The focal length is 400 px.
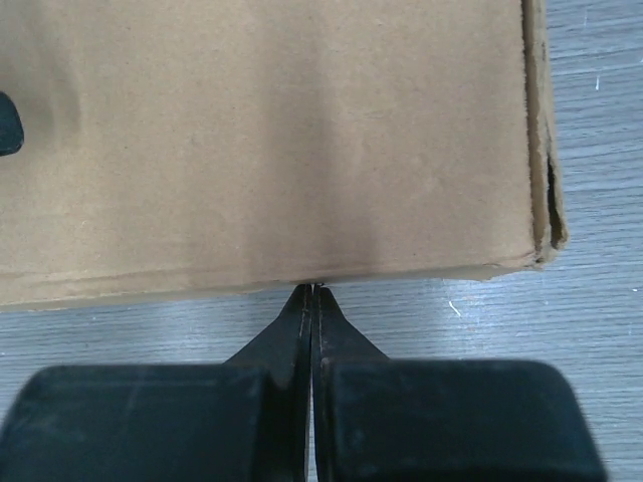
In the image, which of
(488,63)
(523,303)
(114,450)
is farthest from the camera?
(523,303)

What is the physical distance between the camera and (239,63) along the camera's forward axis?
0.102 meters

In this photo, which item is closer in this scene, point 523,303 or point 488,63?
point 488,63

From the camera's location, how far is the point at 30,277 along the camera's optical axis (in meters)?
0.112

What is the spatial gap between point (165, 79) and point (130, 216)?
1.50 inches

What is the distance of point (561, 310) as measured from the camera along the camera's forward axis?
0.527 ft

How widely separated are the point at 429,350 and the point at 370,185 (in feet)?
0.309

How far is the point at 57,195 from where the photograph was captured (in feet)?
0.359

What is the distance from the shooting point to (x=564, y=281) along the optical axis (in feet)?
0.523

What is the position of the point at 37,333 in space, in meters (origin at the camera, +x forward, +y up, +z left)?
(0.180, -0.041, 0.128)

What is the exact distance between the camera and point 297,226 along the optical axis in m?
0.105

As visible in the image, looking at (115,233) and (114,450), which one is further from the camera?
(115,233)

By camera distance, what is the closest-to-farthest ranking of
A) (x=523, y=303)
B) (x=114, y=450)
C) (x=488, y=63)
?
1. (x=114, y=450)
2. (x=488, y=63)
3. (x=523, y=303)

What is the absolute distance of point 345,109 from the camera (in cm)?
10.1

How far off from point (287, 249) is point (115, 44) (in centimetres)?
7.2

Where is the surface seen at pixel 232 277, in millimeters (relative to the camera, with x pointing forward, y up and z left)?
(108, -9, 23)

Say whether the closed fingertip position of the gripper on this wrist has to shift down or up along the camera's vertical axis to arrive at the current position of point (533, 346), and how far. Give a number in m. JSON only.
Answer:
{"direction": "down", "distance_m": 0.024}

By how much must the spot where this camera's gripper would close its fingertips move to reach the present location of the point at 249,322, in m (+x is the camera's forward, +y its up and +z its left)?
(0.022, -0.016, 0.027)

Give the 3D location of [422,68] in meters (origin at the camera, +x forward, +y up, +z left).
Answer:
(0.099, 0.045, -0.027)

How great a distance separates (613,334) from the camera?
0.525 ft

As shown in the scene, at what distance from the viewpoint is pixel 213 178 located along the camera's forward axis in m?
0.106

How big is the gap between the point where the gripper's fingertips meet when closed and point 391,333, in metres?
0.043

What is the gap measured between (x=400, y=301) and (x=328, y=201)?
7.8 centimetres

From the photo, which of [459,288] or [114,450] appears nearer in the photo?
[114,450]

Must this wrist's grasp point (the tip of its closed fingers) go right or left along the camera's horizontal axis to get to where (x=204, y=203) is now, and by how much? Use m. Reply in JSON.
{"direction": "left", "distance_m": 0.028}

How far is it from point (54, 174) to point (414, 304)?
0.135 m
